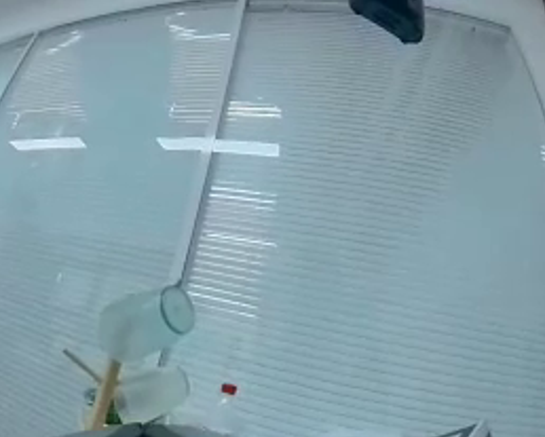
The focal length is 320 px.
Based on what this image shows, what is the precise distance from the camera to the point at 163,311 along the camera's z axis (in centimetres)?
29.8

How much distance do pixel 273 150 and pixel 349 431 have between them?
2.463ft

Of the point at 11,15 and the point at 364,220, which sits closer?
the point at 364,220

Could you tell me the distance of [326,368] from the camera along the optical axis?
72.8cm

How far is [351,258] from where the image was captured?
2.732ft

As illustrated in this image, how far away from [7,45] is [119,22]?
77.9cm

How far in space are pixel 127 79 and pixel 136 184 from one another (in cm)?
49.0

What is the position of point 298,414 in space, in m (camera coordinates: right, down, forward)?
(0.086, 0.445, 0.684)

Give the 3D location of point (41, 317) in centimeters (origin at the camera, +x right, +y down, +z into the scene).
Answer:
(-66.2, 29.0, 73.5)

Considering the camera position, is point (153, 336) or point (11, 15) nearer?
point (153, 336)

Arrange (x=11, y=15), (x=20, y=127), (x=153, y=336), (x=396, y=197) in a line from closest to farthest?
(x=153, y=336), (x=396, y=197), (x=20, y=127), (x=11, y=15)

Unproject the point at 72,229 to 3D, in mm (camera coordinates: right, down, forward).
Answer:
(-603, 21, 849)

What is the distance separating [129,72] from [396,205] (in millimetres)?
1024

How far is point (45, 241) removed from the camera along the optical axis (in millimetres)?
832

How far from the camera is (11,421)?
601mm

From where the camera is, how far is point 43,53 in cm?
122.7

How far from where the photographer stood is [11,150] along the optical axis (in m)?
0.987

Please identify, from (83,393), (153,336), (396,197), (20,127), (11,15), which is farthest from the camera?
(11,15)

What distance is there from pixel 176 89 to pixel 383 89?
2.215ft

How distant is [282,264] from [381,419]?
1.431 ft

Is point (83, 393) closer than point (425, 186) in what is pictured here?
Yes

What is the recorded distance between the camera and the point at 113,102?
1.051 meters

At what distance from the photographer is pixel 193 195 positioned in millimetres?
887
